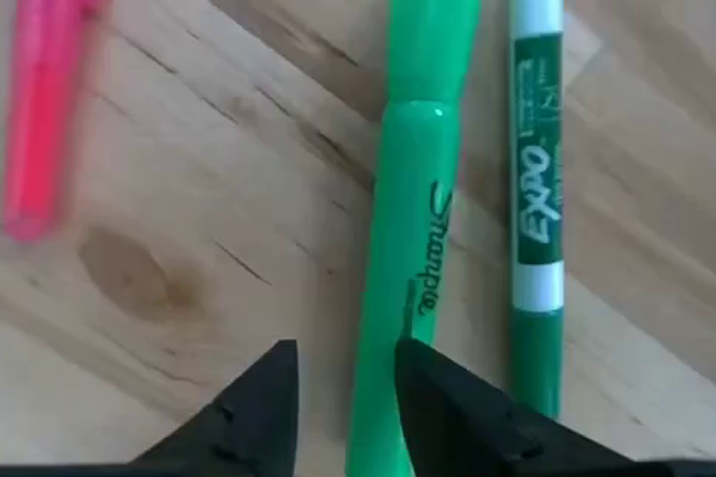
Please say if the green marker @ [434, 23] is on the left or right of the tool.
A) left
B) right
B
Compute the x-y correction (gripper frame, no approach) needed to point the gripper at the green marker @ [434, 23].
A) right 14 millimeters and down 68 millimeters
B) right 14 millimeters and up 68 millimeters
B
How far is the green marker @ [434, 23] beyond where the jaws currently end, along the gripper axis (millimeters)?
11 millimeters
